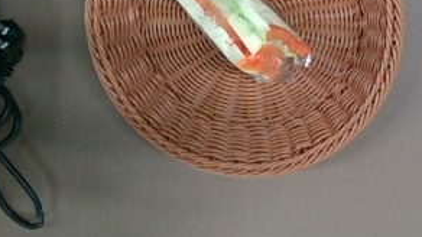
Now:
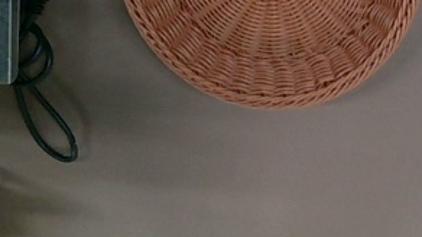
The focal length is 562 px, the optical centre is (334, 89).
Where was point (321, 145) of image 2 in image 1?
[300, 212]
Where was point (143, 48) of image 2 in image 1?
[115, 111]
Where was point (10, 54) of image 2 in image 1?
out of view
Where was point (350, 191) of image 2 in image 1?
out of view
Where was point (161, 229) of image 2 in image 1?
out of view
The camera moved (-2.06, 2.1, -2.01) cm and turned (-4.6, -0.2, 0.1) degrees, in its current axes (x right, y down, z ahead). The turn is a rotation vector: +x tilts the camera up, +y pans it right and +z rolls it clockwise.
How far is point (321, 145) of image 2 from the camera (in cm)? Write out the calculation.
Same point in image 1: (300, 212)
Lens distortion: small
Corrected for the turn = (300, 212) rotated by (4.6, 0.2, -0.1) degrees = (303, 165)
Shift in y = 165 - 145 = 20 px
Pixels from centre = 165 - 89 = 76 px
Depth = (focal length · move down - pixels from centre · move ahead) / shift = (562 · 2.1 - 76 · (-2.01)) / 20 = (1180.2 - (-152.76)) / 20 = 1332.96 / 20 = 66.6 cm
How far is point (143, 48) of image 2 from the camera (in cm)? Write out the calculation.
Same point in image 1: (115, 111)
Lens distortion: small
Corrected for the turn = (115, 111) rotated by (4.6, 0.2, -0.1) degrees = (117, 66)
Shift in x = 117 - 143 = -26 px
Pixels from centre = 117 - 334 = -217 px
Depth = (focal length · move right - pixels from centre · move ahead) / shift = (562 · (-2.06) - (-217) · (-2.01)) / (-26) = (-1157.72 - 436.17) / (-26) = -1593.89 / (-26) = 61.3 cm
